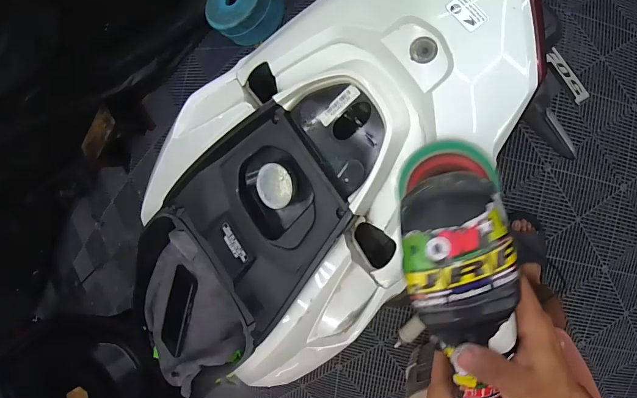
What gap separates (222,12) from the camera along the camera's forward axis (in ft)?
3.776

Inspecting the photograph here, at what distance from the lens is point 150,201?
0.580 m

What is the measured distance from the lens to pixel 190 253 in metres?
0.659

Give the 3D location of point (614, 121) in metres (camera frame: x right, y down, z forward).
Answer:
(0.900, -0.278, 0.889)

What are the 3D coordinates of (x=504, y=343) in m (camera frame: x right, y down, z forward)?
(0.125, 0.099, 0.221)

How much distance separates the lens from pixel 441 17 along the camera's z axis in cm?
27.6

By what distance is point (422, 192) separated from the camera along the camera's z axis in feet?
0.765

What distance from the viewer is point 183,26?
127.5 centimetres

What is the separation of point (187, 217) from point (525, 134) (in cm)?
94.8

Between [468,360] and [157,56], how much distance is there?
149.2 cm

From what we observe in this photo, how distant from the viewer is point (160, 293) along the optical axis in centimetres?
72.1

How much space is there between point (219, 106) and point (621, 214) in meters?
1.166

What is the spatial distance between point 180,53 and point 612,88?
61.07 inches

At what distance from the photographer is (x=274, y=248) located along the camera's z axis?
45.6 cm

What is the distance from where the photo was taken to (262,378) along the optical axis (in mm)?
541

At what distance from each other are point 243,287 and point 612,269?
1115mm

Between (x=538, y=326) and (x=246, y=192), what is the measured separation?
36.5 cm

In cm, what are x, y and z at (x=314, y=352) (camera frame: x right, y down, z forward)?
(-1.0, 18.2, 42.4)
